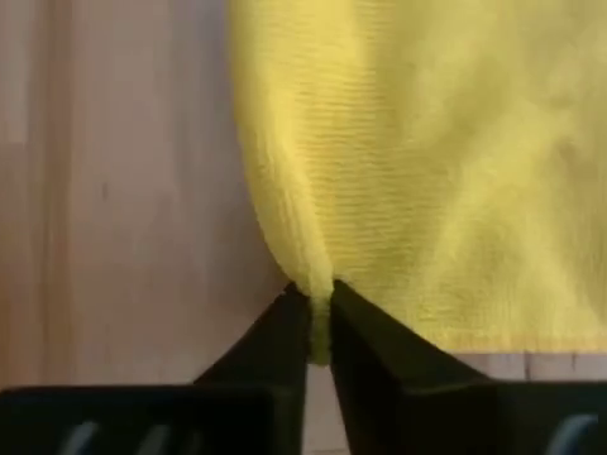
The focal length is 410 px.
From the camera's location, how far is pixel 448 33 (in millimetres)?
109

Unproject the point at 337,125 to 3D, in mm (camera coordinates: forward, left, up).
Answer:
(108, -9, 26)

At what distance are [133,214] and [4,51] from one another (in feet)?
0.179

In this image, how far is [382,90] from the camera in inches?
4.28

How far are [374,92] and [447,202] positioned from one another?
3.4 cm

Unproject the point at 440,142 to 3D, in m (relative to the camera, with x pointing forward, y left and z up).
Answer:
(0.109, -0.035, 0.022)

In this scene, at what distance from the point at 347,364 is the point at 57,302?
0.249 ft

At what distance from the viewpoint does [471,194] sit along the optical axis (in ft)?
0.356

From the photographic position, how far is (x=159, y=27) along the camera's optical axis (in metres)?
0.106

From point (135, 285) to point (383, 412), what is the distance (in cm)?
6.9

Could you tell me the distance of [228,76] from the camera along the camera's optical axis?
0.107m

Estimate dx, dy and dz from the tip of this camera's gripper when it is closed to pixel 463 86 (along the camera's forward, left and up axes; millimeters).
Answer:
(0, -37, 56)

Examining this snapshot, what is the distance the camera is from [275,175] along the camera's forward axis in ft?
0.336

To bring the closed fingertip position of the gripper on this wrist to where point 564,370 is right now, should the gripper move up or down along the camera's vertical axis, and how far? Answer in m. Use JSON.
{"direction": "down", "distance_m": 0.019}

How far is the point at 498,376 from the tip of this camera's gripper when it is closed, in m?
0.051

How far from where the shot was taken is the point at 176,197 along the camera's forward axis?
0.106 meters

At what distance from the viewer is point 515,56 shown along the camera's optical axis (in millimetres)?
111

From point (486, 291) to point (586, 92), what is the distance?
0.059 metres

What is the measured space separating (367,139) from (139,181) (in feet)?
0.198

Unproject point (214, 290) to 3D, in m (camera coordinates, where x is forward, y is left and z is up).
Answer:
(0.107, 0.023, -0.016)

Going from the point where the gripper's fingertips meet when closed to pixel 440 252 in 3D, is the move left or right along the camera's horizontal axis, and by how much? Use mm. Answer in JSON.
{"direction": "right", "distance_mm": 30}

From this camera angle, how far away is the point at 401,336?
0.244ft
